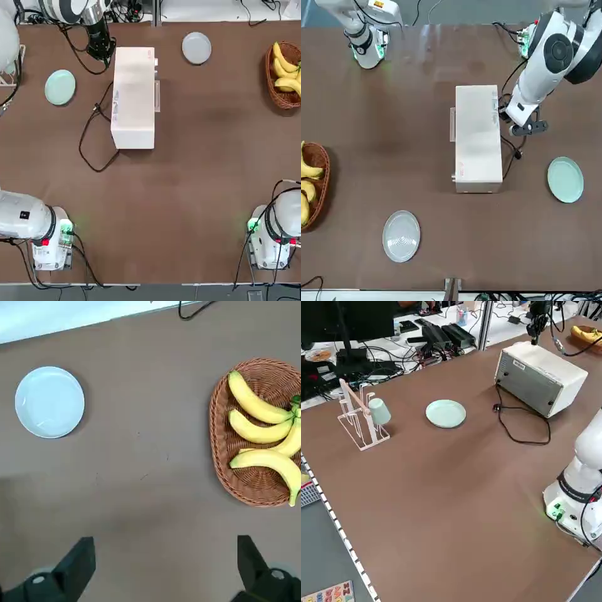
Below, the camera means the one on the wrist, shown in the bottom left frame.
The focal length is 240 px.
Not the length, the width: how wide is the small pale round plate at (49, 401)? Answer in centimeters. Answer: 18.8 cm
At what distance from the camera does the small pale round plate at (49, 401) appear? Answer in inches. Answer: 25.4 in
